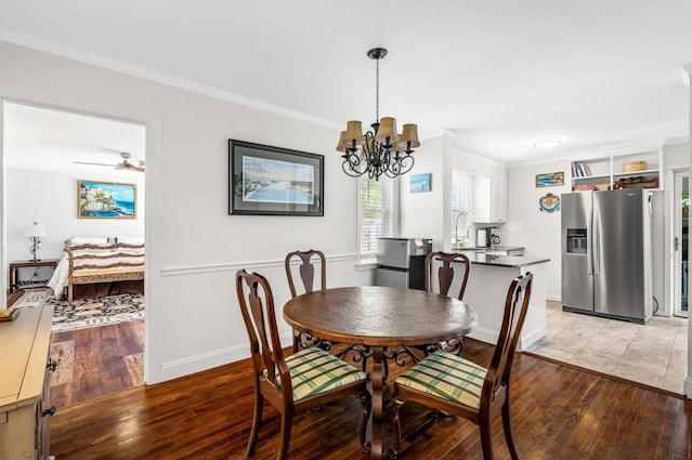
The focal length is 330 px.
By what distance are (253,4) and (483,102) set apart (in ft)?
7.38

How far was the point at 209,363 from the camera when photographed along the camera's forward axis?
283cm

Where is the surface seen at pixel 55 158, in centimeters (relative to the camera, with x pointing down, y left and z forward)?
(-123, 500, 561)

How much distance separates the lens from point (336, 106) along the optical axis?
10.6 feet

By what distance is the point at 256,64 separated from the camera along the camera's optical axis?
2.40m

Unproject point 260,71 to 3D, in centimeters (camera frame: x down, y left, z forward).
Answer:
(-122, 66, 251)

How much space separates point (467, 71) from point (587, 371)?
267 cm

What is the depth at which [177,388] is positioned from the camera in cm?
248

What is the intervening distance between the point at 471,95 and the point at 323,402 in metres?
2.76

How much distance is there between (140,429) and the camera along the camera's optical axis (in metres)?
1.97

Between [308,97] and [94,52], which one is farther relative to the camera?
[308,97]

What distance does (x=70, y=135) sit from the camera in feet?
14.2

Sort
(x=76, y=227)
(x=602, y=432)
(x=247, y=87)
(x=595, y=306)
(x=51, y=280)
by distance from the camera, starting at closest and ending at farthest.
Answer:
(x=602, y=432), (x=247, y=87), (x=595, y=306), (x=51, y=280), (x=76, y=227)

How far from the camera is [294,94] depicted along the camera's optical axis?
293 cm

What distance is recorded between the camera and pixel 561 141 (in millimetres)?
4386

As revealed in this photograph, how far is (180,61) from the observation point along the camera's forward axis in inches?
92.6

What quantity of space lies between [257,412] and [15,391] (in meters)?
1.10

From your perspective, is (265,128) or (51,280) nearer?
(265,128)

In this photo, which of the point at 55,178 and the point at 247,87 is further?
the point at 55,178

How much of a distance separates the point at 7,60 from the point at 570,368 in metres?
4.71

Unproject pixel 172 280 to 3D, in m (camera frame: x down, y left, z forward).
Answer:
(0.41, 1.40, 2.63)

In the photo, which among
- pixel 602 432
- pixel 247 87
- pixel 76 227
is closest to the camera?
pixel 602 432

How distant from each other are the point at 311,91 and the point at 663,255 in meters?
5.15
